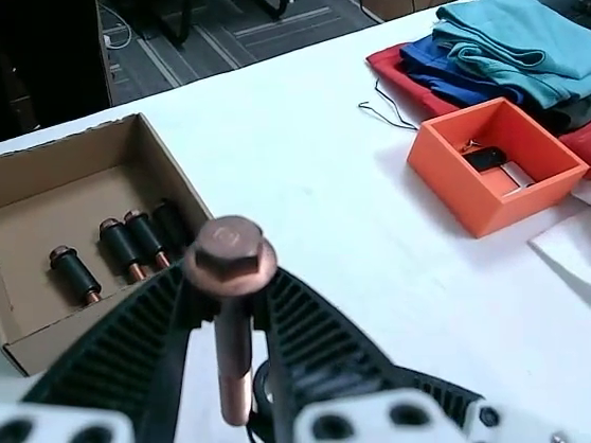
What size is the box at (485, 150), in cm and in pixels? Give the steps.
Actual size ≈ 11.1 cm
Edges: (452, 112), (538, 211)
Apparent size = √((538 − 452)² + (211 − 112)²) = 131 px
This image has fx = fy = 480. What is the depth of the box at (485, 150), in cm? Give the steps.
Depth = focal length × actual size / apparent size = 480 × 11.1 / 131 = 40.7 cm
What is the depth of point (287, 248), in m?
0.392
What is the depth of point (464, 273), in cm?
38.5
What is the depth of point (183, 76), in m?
1.587
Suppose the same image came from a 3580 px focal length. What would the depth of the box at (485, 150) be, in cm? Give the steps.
Depth = focal length × actual size / apparent size = 3580 × 11.1 / 131 = 303.3 cm
